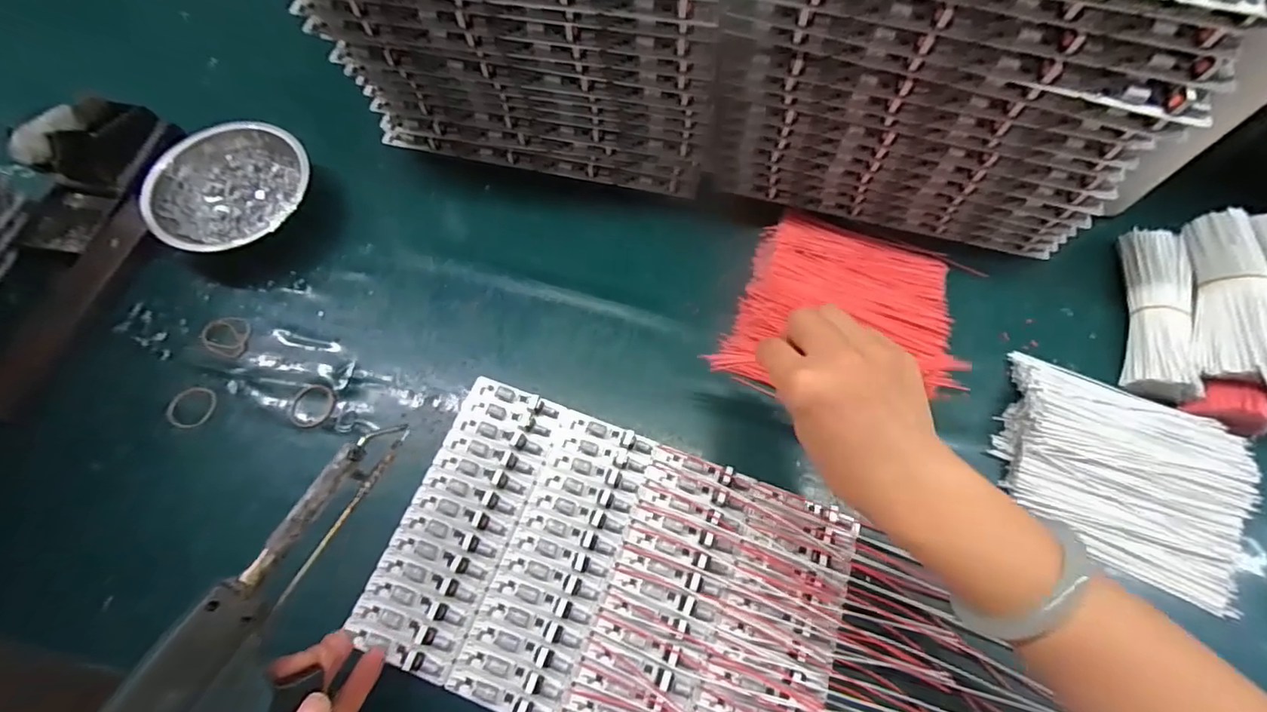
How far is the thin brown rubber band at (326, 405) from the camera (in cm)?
41.4
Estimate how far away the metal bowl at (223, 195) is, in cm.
47.1
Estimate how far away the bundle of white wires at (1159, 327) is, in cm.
44.3
